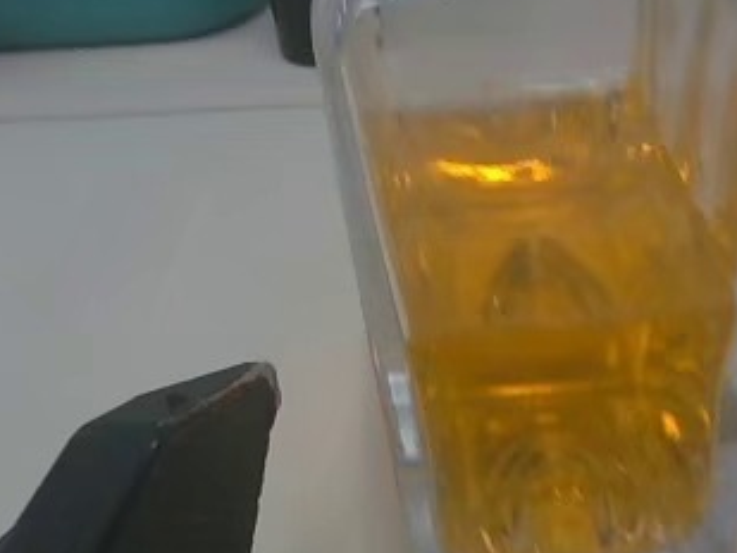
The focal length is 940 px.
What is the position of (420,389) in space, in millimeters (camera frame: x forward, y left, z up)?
(129, -7, -16)

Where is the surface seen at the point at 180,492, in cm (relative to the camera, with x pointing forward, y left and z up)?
(7.7, 1.5, -1.7)

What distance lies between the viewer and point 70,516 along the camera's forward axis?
7.0 cm

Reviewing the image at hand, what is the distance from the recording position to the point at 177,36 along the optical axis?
0.40 m

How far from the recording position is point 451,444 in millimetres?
133

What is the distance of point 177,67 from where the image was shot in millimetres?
387

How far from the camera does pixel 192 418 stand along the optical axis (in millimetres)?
83

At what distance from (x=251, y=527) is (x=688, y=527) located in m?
0.08

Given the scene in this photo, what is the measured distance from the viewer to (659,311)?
0.412 feet

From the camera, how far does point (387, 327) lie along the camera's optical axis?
12.8 centimetres

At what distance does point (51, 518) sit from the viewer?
0.229 feet

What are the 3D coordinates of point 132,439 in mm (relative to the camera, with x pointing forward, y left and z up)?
(78, 18, -13)

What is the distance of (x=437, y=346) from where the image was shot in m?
0.12
